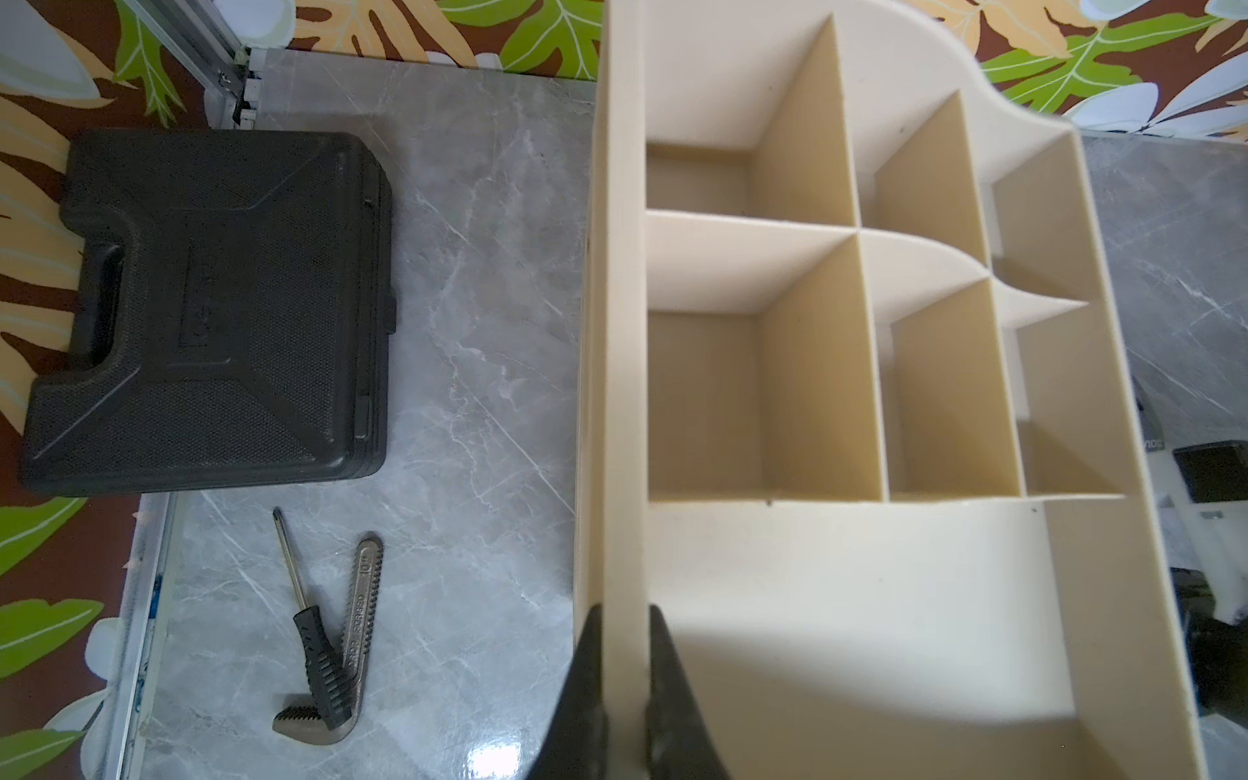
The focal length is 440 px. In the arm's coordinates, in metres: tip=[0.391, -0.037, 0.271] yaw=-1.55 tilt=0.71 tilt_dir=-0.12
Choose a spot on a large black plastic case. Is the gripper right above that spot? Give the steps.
Large black plastic case: pixel (223, 383)
Where the gripper would land: (582, 535)
Error right in the image ≈ -0.229 m
Error up in the image ≈ 0.093 m
Image right, in the arm's axes = (cos(yaw), sin(yaw)) = (cos(-1.55), sin(-1.55)) = (0.021, -1.000)
Image up, in the arm's axes = (-sin(yaw), cos(yaw)) = (1.000, 0.021)
Move = error right · image right + error up · image up = -0.229 · (0.021, -1.000) + 0.093 · (1.000, 0.021) = (0.088, 0.231) m
New position = tip + move = (0.391, -0.037) + (0.088, 0.231) = (0.479, 0.194) m
Distance to move = √(0.088² + 0.231²) = 0.247 m
Lined up (within 0.02 m)? 0.247 ≥ 0.02, so no
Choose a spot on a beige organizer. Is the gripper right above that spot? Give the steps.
Beige organizer: pixel (860, 586)
Where the gripper would land: (582, 535)
Error right in the image ≈ 0.085 m
Error up in the image ≈ -0.001 m
Image right, in the arm's axes = (cos(yaw), sin(yaw)) = (cos(-1.55), sin(-1.55)) = (0.021, -1.000)
Image up, in the arm's axes = (-sin(yaw), cos(yaw)) = (1.000, 0.021)
Move = error right · image right + error up · image up = 0.085 · (0.021, -1.000) + (-0.001) · (1.000, 0.021) = (0.001, -0.085) m
New position = tip + move = (0.391, -0.037) + (0.001, -0.085) = (0.392, -0.122) m
Distance to move = √(0.001² + (-0.085)²) = 0.085 m
Lined up (within 0.02 m)? 0.085 ≥ 0.02, so no
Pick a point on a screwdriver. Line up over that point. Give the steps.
Screwdriver: pixel (327, 678)
Where the gripper would land: (582, 535)
Error right in the image ≈ -0.168 m
Error up in the image ≈ -0.082 m
Image right, in the arm's axes = (cos(yaw), sin(yaw)) = (cos(-1.55), sin(-1.55)) = (0.021, -1.000)
Image up, in the arm's axes = (-sin(yaw), cos(yaw)) = (1.000, 0.021)
Move = error right · image right + error up · image up = -0.168 · (0.021, -1.000) + (-0.082) · (1.000, 0.021) = (-0.086, 0.166) m
New position = tip + move = (0.391, -0.037) + (-0.086, 0.166) = (0.305, 0.129) m
Distance to move = √((-0.086)² + 0.166²) = 0.187 m
Lined up before the move (within 0.02 m)? 0.187 ≥ 0.02, so no
